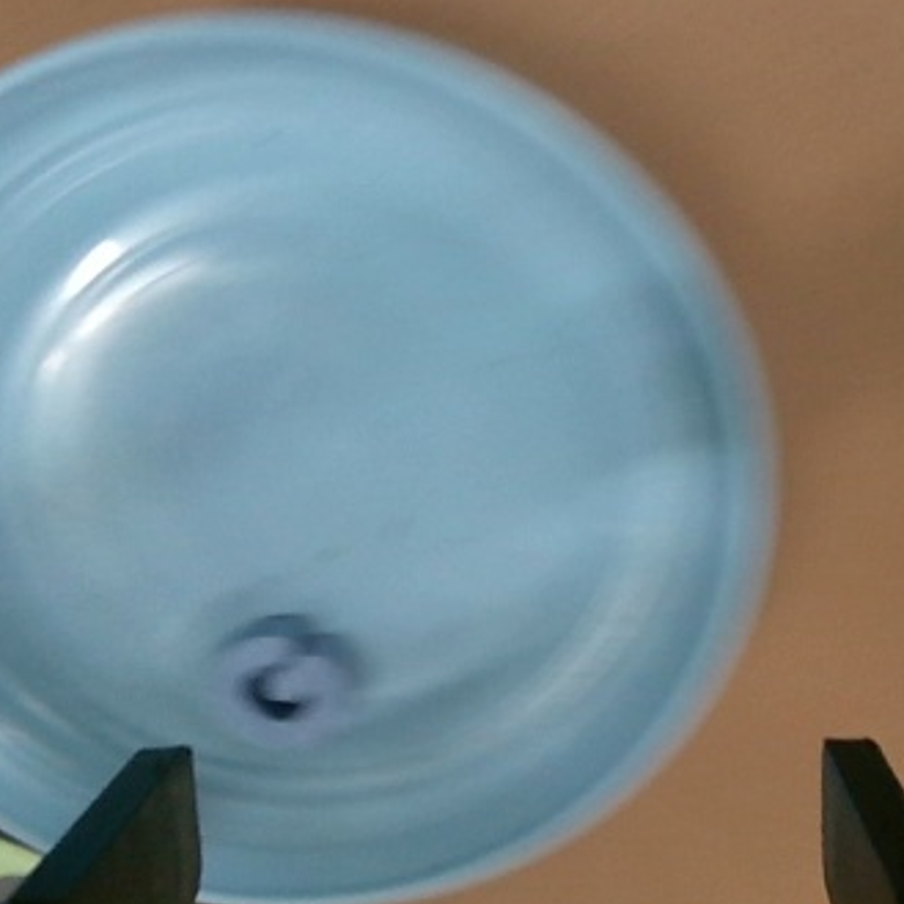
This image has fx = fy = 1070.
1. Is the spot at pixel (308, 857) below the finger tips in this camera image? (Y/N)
Y
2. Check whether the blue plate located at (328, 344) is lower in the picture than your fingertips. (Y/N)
N
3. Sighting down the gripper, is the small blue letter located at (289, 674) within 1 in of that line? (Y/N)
N
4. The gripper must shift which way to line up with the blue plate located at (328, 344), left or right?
left
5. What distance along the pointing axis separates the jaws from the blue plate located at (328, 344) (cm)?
~7.2 cm
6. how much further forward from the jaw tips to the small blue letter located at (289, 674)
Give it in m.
~0.082 m
